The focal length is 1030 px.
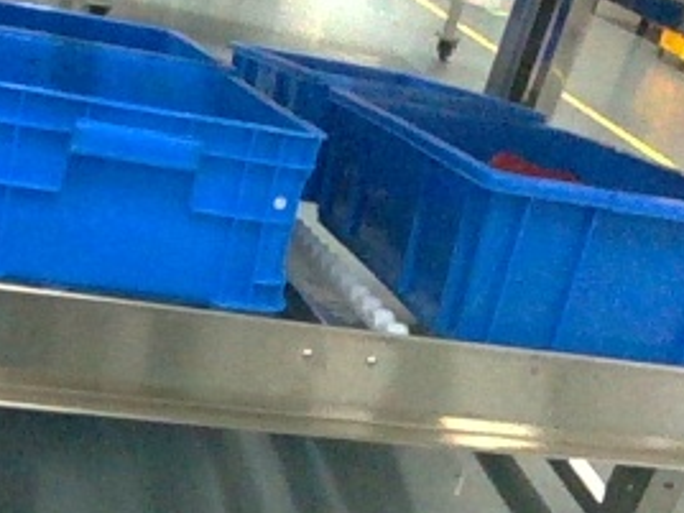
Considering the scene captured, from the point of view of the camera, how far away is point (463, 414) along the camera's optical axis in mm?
940

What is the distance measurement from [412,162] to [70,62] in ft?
1.34

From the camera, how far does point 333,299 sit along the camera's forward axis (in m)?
1.03

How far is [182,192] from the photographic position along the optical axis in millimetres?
833

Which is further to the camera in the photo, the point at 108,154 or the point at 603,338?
the point at 603,338

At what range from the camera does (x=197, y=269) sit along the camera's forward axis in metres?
0.86

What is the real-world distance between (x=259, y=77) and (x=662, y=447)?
31.89 inches

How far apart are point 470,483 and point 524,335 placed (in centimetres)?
39.3

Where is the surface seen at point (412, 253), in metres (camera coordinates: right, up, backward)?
(0.067, 0.003, -1.048)

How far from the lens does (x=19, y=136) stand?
779mm

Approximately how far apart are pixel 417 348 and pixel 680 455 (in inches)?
11.98

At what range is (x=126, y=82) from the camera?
1167 millimetres

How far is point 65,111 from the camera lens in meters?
0.78

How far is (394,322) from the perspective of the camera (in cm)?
100.0

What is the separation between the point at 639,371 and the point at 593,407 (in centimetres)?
5.2

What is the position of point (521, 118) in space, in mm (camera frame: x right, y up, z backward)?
(239, 188, -1432)

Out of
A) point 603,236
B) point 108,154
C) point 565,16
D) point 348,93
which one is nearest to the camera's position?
point 108,154

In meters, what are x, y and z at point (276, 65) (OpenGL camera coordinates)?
(-0.094, 0.270, -1.439)

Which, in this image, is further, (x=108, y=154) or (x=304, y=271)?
(x=304, y=271)

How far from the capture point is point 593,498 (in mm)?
1394

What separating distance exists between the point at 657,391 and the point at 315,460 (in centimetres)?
42.4

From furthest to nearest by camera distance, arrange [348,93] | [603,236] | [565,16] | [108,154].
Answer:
1. [565,16]
2. [348,93]
3. [603,236]
4. [108,154]
